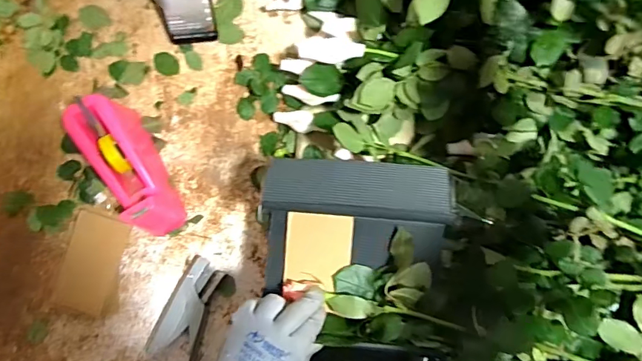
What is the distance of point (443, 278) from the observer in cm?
53.8

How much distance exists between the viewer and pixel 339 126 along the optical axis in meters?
0.574

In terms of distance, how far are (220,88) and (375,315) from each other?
0.423 m

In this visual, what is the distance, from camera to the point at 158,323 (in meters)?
0.643

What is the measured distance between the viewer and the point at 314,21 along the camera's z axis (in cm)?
72.1

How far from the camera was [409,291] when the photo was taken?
1.667ft

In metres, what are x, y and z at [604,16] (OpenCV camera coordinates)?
(0.327, -0.189, 0.543)

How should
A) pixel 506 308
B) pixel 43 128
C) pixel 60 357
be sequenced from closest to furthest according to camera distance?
pixel 506 308
pixel 60 357
pixel 43 128

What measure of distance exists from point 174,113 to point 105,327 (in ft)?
1.113

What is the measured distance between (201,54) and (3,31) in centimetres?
32.1

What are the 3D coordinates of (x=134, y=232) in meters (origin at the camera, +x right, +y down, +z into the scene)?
(-0.284, 0.079, 0.669)

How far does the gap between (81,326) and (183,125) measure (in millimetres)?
336

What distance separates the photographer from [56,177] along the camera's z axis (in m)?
0.681

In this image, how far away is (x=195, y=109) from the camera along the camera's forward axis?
0.702 meters

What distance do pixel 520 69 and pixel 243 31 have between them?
0.412 m

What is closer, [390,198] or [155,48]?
[390,198]

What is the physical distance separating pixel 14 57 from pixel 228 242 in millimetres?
462

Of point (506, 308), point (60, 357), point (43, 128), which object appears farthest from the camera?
point (43, 128)

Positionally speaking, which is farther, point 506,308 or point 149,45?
point 149,45

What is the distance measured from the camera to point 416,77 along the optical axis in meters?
0.628

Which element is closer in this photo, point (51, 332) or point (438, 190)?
point (438, 190)

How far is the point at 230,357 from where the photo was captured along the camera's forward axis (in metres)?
0.433

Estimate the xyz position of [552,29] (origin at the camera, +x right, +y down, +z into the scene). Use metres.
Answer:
(0.300, -0.195, 0.606)
